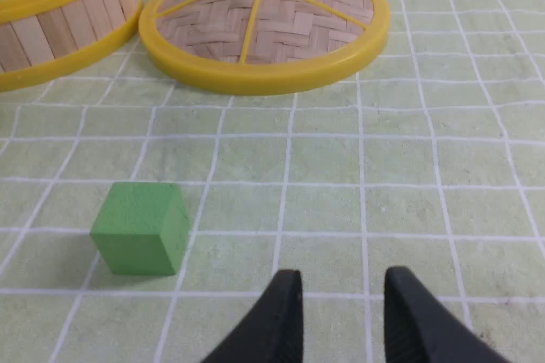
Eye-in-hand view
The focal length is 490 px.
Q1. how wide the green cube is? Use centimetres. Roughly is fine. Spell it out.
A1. five centimetres

